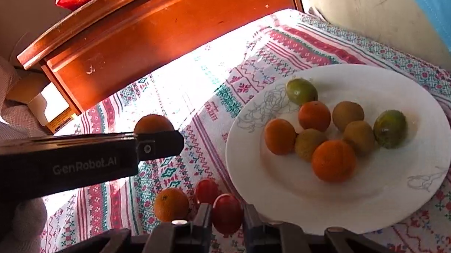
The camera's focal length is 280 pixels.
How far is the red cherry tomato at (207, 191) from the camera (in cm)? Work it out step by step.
True size ≈ 2.1 cm
Endpoints: (194, 191), (220, 191)
Size in pixels = 220 - 194 = 26 px
Distance from the camera = focal length * true size / size in pixels = 280 * 2.1 / 26 = 22.6 cm
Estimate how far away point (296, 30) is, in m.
0.39
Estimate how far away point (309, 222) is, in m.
0.17
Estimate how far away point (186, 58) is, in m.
0.42
